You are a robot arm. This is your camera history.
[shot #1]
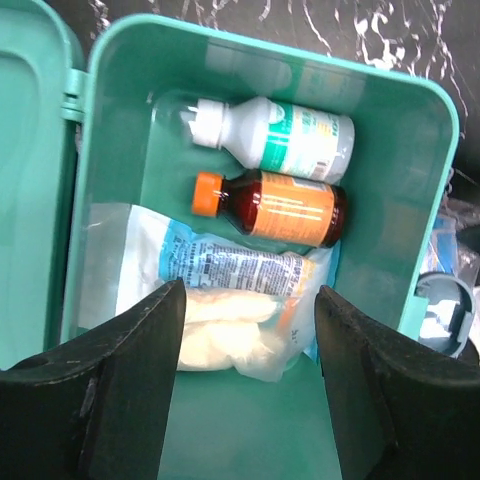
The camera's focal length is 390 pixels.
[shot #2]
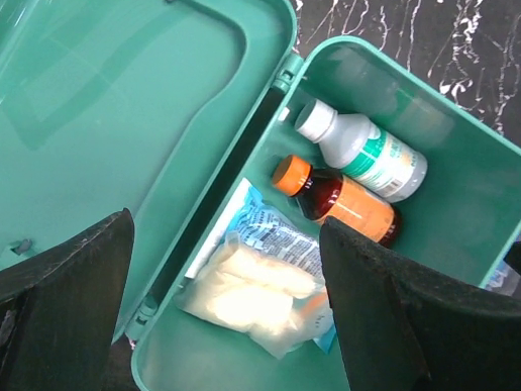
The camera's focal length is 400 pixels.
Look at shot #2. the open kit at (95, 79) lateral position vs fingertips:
78 millimetres left
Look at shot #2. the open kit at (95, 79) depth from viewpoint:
233 millimetres
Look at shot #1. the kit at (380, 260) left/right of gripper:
Right
